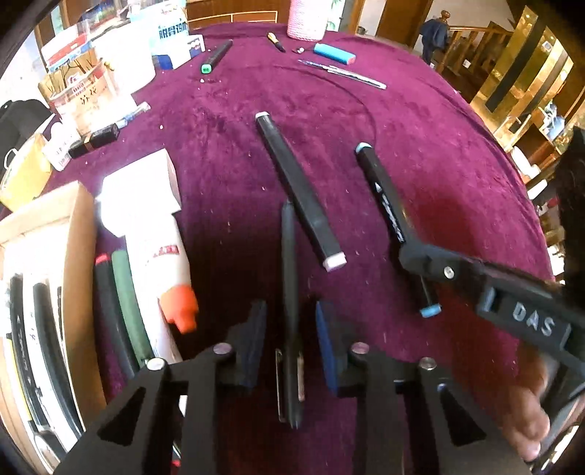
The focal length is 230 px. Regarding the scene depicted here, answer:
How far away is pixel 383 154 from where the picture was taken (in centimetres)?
19.1

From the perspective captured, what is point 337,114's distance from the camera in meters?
0.207

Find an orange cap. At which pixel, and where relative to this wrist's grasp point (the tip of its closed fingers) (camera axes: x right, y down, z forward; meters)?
(179, 303), offset (-0.058, -0.005, -0.027)

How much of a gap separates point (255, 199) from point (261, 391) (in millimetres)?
126

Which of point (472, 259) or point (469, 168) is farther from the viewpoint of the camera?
point (469, 168)

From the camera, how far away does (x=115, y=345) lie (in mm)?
96

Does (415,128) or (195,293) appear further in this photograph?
(415,128)

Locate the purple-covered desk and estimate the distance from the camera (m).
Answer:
[438,145], 0.215 m

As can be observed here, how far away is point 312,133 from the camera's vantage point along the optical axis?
0.189 meters

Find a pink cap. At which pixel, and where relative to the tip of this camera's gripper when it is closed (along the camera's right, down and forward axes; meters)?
[334,262], offset (0.026, -0.025, 0.001)

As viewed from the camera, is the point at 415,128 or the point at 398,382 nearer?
the point at 398,382

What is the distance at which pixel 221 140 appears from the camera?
0.176 m

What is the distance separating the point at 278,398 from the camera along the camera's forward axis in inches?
4.29

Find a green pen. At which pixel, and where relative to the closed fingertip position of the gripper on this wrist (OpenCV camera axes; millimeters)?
[124, 292], offset (-100, -7, -25)

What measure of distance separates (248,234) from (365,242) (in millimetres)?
81

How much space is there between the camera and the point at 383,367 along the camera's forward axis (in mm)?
65

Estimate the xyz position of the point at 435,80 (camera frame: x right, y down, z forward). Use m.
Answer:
(0.333, -0.383, 0.330)

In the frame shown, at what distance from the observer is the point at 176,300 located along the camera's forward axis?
0.340 ft

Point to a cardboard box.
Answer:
(73, 234)

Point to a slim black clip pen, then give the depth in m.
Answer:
(288, 255), 0.137 m

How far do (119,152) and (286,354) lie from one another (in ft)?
0.780

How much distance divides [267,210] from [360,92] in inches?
8.79

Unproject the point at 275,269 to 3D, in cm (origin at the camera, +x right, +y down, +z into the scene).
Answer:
(-1.0, 1.4, 13.9)
